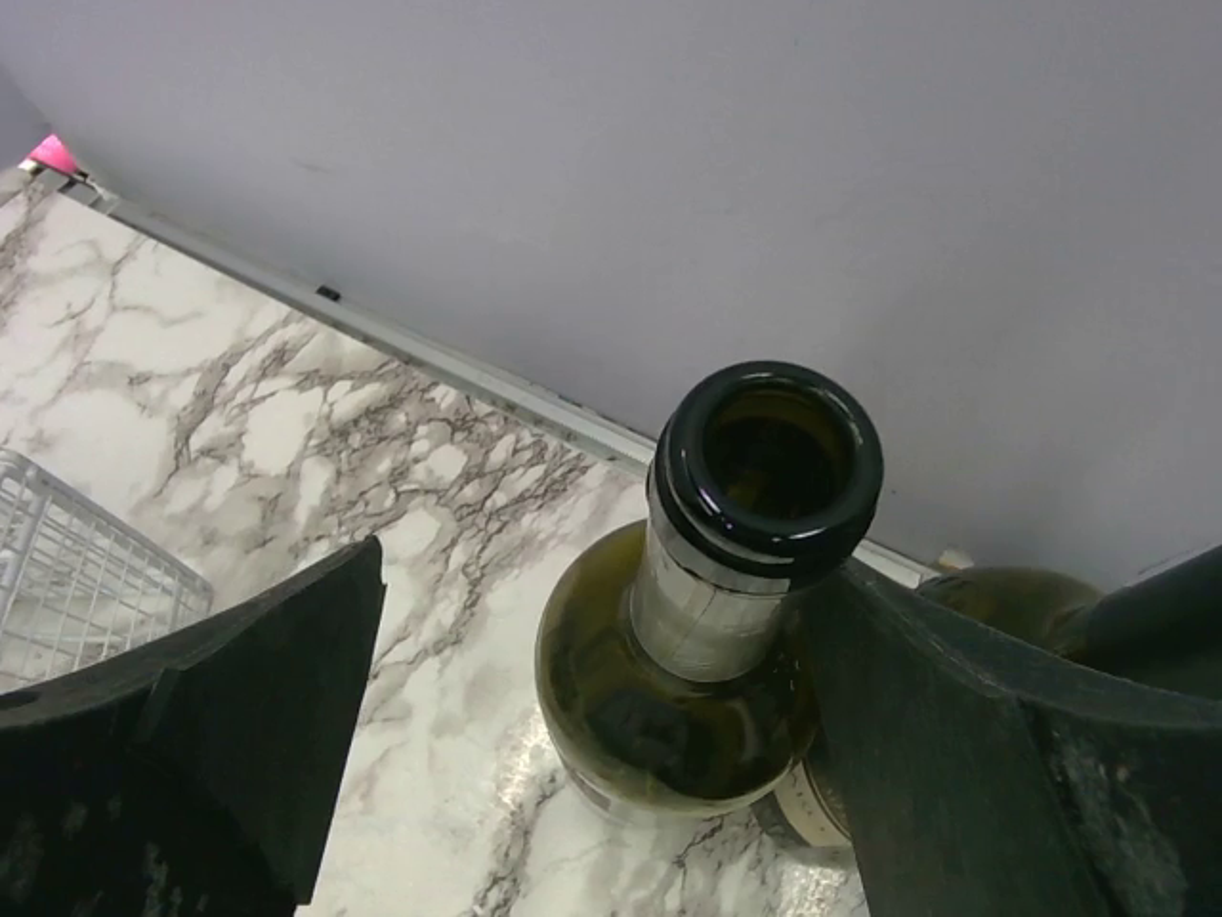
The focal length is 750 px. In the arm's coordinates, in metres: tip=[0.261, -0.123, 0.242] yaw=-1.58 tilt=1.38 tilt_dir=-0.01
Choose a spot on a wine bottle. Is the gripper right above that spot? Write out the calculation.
Wine bottle: pixel (673, 679)
Going straight down, the gripper lands at: (593, 610)
Offset right in the picture ~ 0.017 m
Offset up in the picture ~ -0.020 m
Picture right, in the arm's axes = (cos(yaw), sin(yaw)) = (cos(-1.58), sin(-1.58)) = (-0.009, -1.000)
Picture up, in the arm's axes = (-sin(yaw), cos(yaw)) = (1.000, -0.009)
Move = offset right * picture right + offset up * picture up = 0.017 * (-0.009, -1.000) + (-0.020) * (1.000, -0.009) = (-0.020, -0.017) m
Goal = tip + move = (0.261, -0.123) + (-0.020, -0.017) = (0.241, -0.140) m
Distance to move = sqrt((-0.020)**2 + (-0.017)**2) = 0.026 m
Lined up (within 0.02 m)? 0.026 >= 0.02, so no
